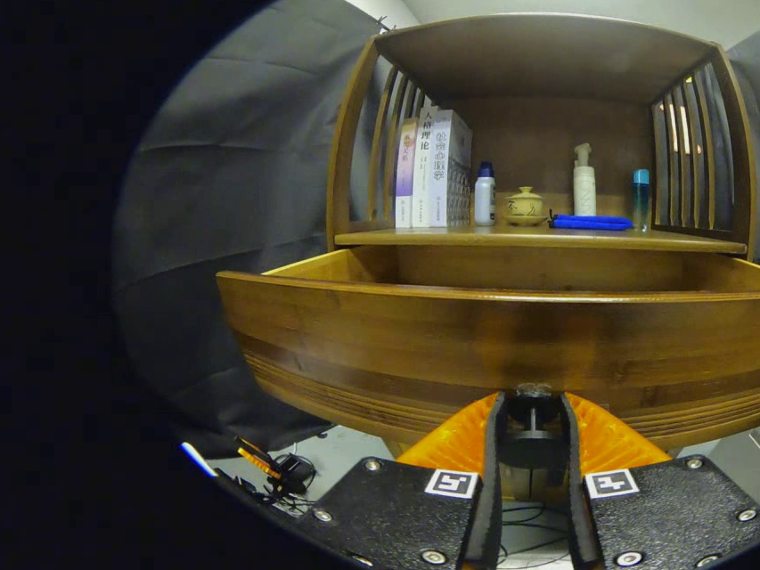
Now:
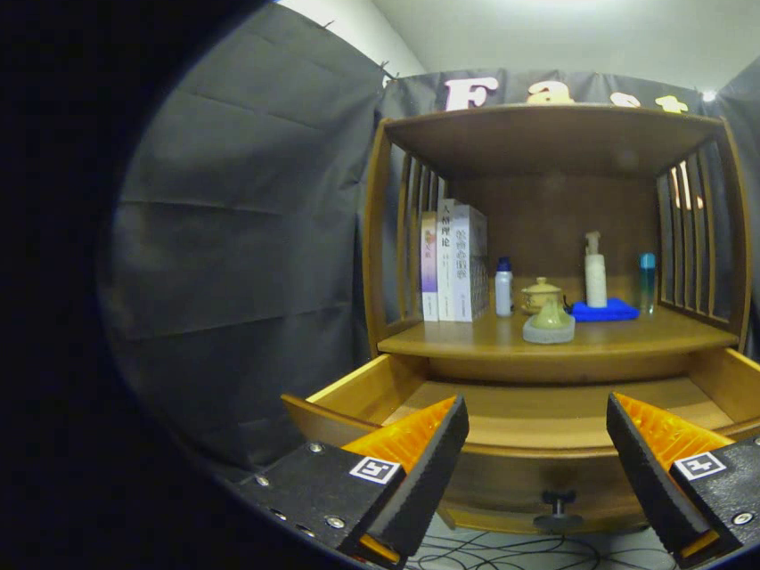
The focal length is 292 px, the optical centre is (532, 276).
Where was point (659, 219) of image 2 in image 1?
[654, 143]
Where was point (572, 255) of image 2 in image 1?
[561, 174]
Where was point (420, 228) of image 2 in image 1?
[400, 133]
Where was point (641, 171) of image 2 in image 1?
[636, 94]
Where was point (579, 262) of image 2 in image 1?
[568, 178]
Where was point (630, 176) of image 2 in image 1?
[624, 101]
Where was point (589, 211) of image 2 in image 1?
[581, 133]
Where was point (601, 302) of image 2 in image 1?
[590, 213]
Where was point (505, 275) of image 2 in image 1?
[486, 180]
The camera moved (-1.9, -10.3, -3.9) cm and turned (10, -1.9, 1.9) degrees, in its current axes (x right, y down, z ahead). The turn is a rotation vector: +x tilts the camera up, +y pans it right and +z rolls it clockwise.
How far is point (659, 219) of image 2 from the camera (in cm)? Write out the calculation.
Same point in image 1: (654, 143)
Lens distortion: too large to triangulate
Depth by eye ~ 66.3 cm
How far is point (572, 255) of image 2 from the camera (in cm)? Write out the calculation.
Same point in image 1: (561, 174)
Lens distortion: too large to triangulate
Depth by eye ~ 70.1 cm
